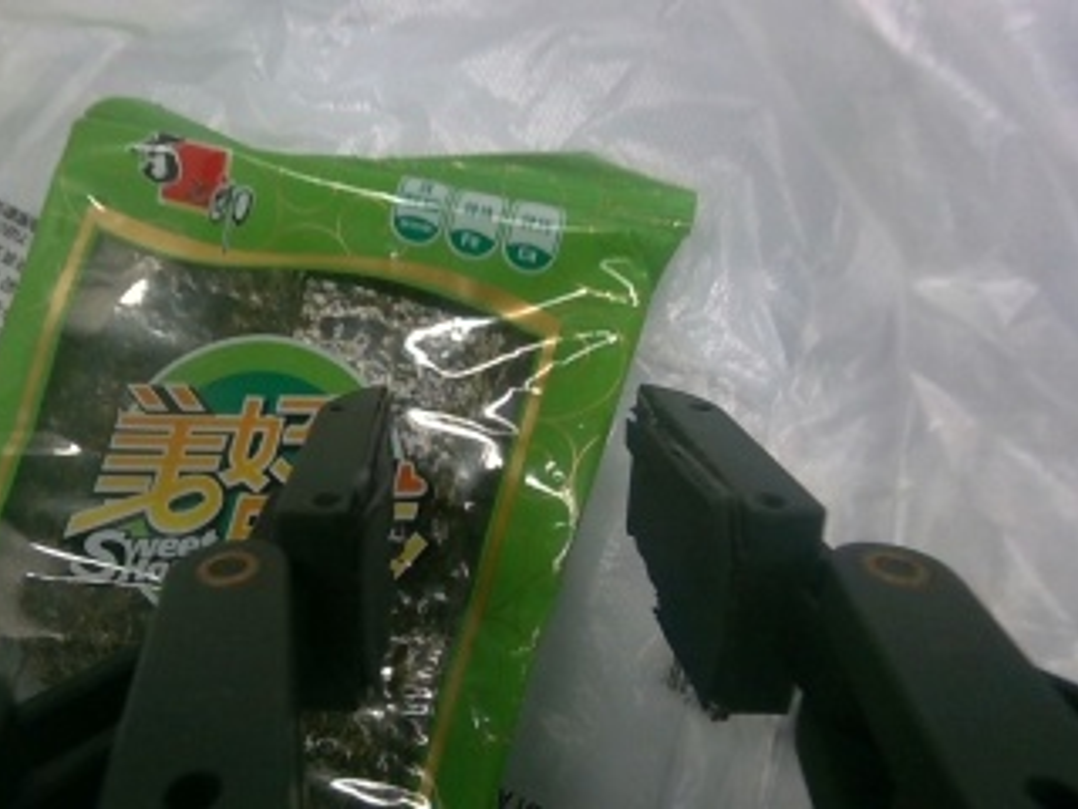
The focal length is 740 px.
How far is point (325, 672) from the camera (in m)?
0.076
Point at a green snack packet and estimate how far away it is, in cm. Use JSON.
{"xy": [250, 281], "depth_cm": 12.8}
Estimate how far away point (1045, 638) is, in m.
0.119
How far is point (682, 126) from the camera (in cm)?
15.1
